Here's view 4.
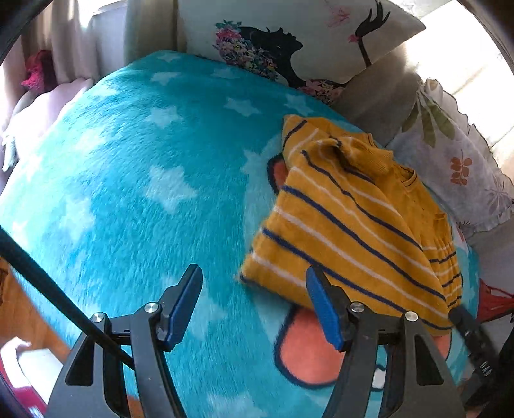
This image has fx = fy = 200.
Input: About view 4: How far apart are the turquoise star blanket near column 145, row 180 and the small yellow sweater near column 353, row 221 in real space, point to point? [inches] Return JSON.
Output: {"value_in": 8.5}
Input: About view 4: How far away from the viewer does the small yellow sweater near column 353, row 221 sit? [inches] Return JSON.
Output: {"value_in": 6.9}
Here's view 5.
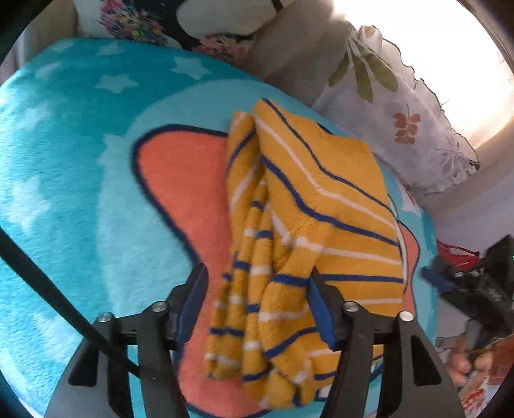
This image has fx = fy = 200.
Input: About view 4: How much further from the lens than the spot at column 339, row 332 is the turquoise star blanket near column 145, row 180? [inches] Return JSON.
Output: {"value_in": 4.7}
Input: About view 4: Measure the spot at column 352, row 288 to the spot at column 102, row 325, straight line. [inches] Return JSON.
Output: {"value_in": 7.3}
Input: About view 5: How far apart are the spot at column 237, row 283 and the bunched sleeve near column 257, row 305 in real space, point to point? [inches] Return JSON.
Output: {"value_in": 0.9}
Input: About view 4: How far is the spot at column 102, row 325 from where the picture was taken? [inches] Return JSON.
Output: {"value_in": 2.1}
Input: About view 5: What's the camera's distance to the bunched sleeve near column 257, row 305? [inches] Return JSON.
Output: {"value_in": 4.1}
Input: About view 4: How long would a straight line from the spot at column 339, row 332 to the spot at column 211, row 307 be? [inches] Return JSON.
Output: {"value_in": 4.7}
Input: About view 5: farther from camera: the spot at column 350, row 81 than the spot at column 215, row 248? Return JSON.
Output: {"value": true}
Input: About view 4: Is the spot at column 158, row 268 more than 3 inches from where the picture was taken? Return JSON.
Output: {"value": true}
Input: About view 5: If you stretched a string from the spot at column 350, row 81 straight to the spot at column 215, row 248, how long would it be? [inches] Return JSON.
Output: {"value_in": 12.8}
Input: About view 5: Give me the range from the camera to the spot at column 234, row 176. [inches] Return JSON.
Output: {"value_in": 6.3}
